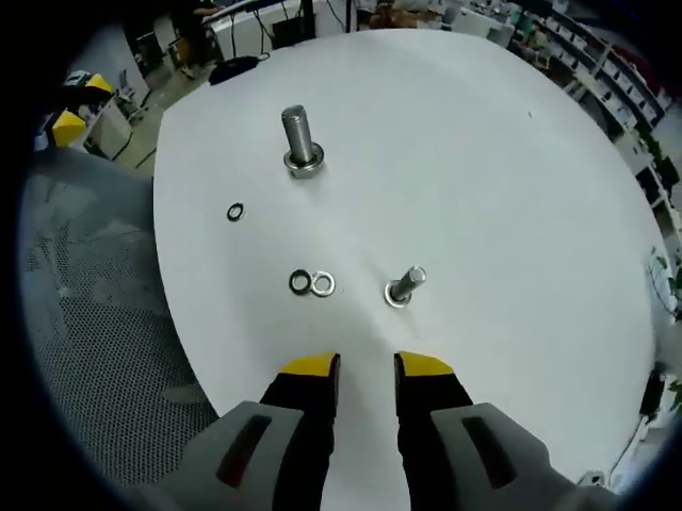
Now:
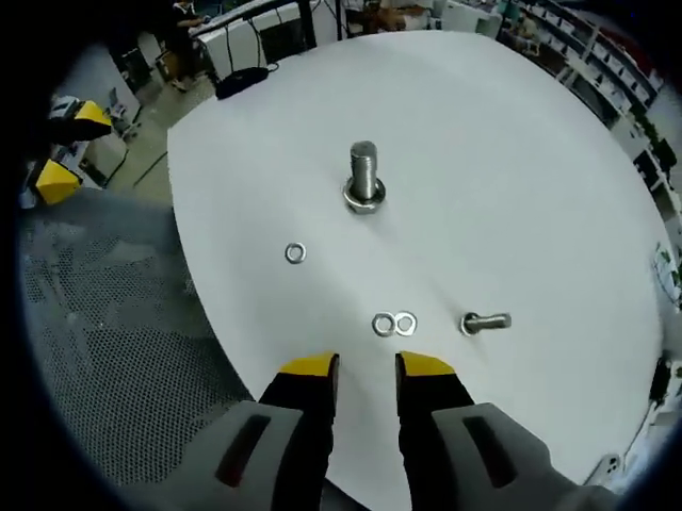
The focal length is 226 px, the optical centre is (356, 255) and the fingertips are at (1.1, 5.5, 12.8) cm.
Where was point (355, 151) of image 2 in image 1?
[285, 114]
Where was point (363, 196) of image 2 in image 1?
[300, 159]
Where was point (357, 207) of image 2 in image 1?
[295, 171]
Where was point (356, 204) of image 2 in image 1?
[294, 168]
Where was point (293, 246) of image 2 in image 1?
[236, 206]
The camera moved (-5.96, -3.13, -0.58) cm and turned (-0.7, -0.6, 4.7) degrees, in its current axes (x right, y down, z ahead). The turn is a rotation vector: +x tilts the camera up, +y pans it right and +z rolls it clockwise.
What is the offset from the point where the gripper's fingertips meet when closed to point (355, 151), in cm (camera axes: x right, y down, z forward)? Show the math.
Match in image 1: (285, 114)
Lens distortion: too large to triangulate
Depth: about 14.6 cm
Right of the camera: about -0.1 cm
Down from the camera: about -7.2 cm
Offset = (right, down, depth) - fingertips = (-0.1, -7.2, 14.6) - (1.1, 5.5, 12.8) = (-1.2, -12.7, 1.8) cm
Between the fingers? no
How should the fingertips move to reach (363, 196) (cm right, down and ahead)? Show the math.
Match in image 1: (300, 159)
Lens distortion: too large to triangulate
Depth: about 18.7 cm
Right of the camera = (x - centre x) * depth / focal length = (363 - 356) * 18.7 / 226 = 0.6 cm
Down from the camera = (y - centre y) * depth / focal length = (196 - 255) * 18.7 / 226 = -4.9 cm
Offset = (right, down, depth) - fingertips = (0.6, -4.9, 18.7) - (1.1, 5.5, 12.8) = (-0.5, -10.4, 5.9) cm
Between the fingers? no
